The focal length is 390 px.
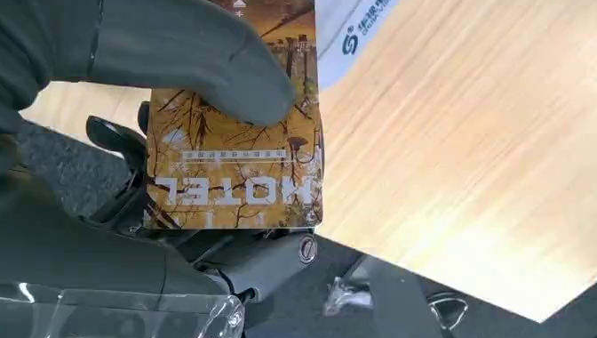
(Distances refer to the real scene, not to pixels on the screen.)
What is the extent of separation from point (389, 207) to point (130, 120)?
0.631ft

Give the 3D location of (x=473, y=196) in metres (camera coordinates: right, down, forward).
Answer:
(0.143, 0.022, 0.318)

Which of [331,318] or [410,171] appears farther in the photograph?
[331,318]

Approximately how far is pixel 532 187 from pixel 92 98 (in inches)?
13.41

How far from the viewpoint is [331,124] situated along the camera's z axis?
236 millimetres

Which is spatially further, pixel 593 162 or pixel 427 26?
pixel 593 162

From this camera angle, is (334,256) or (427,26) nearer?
(427,26)

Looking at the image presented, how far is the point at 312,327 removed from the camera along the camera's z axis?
1.70 meters

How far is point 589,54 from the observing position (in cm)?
26.6

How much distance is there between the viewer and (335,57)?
0.18 meters

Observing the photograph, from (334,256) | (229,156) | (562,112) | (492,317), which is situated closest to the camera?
(229,156)

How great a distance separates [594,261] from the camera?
17.16 inches

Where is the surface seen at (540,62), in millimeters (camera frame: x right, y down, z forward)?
(161, -71, 258)

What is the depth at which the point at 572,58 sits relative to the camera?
263 millimetres

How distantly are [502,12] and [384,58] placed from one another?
0.250 feet

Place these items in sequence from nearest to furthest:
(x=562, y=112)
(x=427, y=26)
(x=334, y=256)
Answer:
1. (x=427, y=26)
2. (x=562, y=112)
3. (x=334, y=256)

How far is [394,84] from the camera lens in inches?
9.19

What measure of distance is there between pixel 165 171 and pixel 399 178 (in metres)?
0.20

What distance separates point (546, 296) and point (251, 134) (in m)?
0.47

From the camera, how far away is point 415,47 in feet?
0.73

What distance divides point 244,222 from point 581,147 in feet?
1.07

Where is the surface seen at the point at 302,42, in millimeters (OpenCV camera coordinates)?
(1, -41, 124)

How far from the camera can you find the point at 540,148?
308mm
